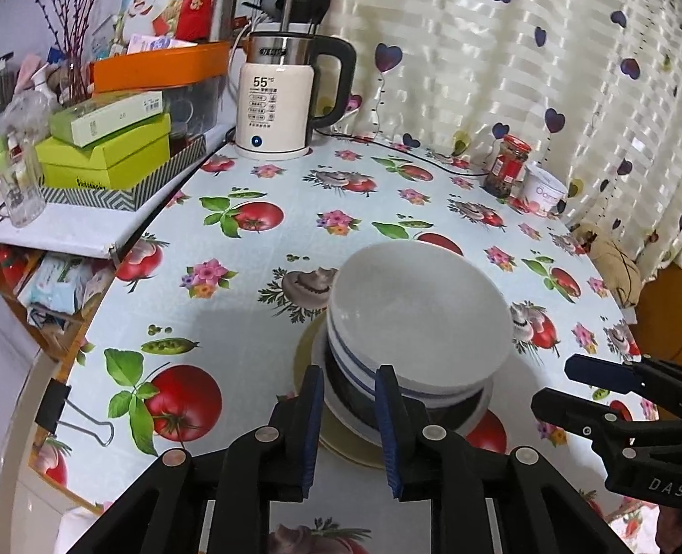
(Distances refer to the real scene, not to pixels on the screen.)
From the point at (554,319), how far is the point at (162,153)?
around 65.3cm
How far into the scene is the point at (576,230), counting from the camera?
around 71.6cm
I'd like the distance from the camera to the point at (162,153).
around 42.6cm
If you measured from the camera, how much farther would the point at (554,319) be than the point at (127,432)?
around 16.7cm
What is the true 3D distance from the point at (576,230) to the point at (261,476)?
around 99.6cm
